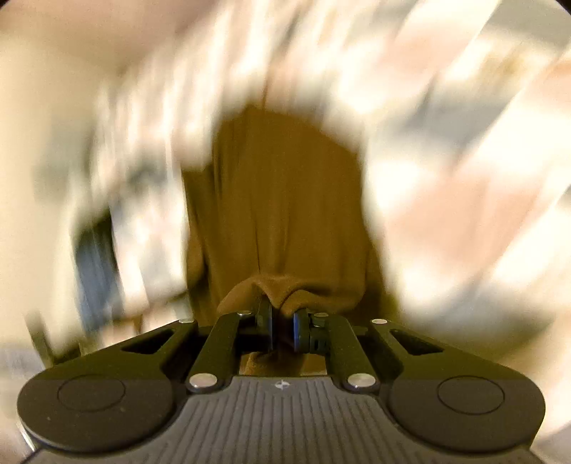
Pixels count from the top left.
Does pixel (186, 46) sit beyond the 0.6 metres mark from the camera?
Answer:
yep
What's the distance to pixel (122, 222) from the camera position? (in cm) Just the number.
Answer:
77.9
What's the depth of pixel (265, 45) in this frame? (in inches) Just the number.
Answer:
20.3
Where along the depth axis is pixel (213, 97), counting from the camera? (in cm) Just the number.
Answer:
63.6
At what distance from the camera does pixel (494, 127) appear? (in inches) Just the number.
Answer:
8.7
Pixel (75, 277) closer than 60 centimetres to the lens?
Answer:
nope
